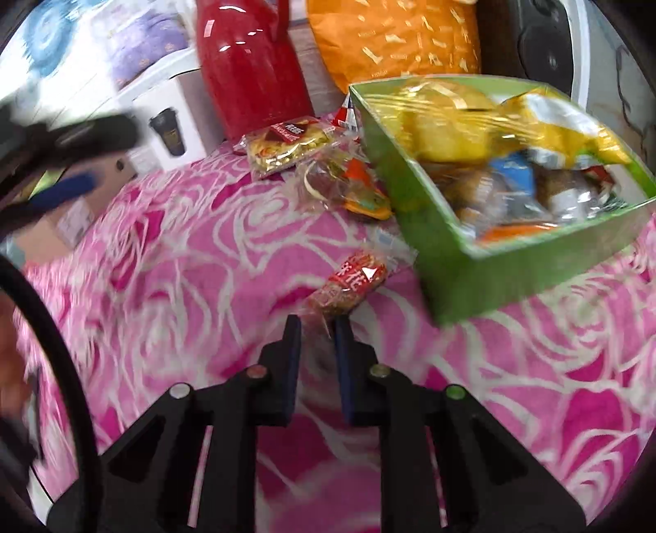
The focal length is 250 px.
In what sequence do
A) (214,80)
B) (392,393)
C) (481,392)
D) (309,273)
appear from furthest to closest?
(214,80)
(309,273)
(481,392)
(392,393)

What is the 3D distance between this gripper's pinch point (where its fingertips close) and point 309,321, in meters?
0.008

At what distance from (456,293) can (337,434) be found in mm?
81

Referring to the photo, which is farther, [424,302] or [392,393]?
[424,302]

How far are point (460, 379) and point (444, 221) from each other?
7.7 cm

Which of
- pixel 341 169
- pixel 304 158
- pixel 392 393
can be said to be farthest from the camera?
pixel 304 158

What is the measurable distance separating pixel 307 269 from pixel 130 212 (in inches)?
11.82

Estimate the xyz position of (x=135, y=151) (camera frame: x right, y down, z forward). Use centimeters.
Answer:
(-40.2, -23.7, 41.5)

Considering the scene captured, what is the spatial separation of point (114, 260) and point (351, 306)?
0.887 feet

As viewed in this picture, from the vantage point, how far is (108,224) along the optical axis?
0.293 metres

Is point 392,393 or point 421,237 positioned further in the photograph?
point 421,237

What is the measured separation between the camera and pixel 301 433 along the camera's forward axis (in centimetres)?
9.7

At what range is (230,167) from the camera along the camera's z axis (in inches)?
10.96

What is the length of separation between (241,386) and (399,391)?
0.048 meters

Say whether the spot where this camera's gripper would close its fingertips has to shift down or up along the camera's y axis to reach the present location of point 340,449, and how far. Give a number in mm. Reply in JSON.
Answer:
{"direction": "down", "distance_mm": 49}

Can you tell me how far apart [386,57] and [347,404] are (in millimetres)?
344

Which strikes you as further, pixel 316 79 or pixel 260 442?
pixel 316 79

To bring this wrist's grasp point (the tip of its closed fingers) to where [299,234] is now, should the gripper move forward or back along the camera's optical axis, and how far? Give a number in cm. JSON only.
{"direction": "forward", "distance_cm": 4.9}

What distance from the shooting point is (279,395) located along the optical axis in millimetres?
69

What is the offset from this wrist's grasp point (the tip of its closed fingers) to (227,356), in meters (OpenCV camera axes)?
(-0.052, 0.020, 0.001)

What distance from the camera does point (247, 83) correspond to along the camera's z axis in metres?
0.252

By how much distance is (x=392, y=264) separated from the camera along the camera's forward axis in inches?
5.20

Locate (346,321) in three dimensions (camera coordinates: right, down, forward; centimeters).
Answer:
(1.3, 2.9, 11.1)

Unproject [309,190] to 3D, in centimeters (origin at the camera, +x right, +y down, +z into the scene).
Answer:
(-0.5, -5.1, 18.6)

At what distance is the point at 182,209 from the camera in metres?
0.242

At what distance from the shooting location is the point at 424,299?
0.128m

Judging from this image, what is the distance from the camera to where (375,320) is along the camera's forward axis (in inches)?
4.99
